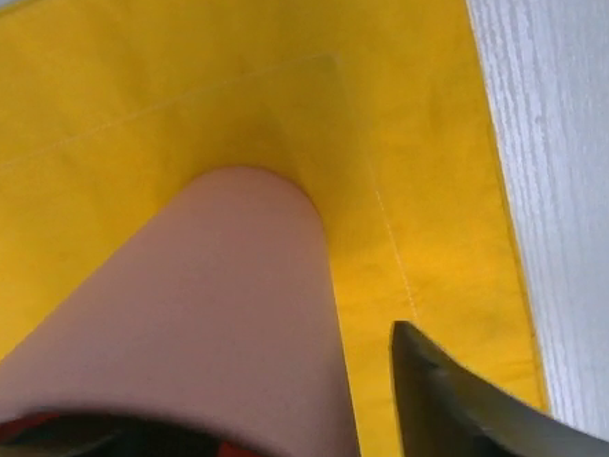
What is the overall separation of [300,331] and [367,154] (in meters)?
0.089

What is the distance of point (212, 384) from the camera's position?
8.5 centimetres

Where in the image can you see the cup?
(215, 321)

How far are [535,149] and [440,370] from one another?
10.7cm

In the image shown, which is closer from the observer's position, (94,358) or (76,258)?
(94,358)

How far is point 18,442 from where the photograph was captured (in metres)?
0.069

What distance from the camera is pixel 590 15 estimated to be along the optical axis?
0.160 meters

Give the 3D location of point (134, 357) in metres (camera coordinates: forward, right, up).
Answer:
(0.087, -0.028, -0.021)

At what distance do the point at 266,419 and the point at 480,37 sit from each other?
0.133 meters

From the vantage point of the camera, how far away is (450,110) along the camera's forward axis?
176mm

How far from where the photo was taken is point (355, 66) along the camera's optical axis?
172 millimetres

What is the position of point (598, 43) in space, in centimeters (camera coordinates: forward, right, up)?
(16.3, 9.0, 5.6)

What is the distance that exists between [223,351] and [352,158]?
108 mm

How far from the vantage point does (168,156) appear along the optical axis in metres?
0.190

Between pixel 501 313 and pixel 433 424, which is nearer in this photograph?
pixel 433 424

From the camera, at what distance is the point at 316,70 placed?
17.3 centimetres

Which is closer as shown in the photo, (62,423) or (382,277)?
(62,423)

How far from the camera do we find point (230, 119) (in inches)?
7.19
